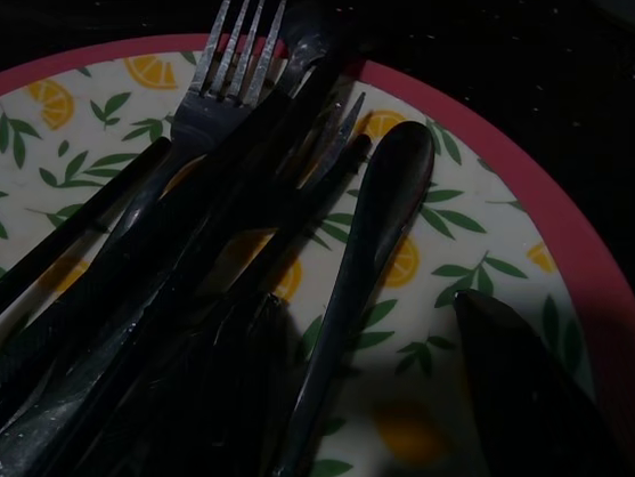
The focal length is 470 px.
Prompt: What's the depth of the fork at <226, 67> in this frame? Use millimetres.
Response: approximately 146 millimetres

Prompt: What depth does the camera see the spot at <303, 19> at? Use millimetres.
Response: approximately 158 millimetres

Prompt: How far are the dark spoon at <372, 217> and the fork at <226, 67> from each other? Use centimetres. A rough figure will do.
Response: approximately 7 centimetres

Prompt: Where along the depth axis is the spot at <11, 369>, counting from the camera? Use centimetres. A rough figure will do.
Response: approximately 8 centimetres

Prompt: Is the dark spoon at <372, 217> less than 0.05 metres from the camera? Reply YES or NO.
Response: NO

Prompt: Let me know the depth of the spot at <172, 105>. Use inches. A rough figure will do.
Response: approximately 6 inches

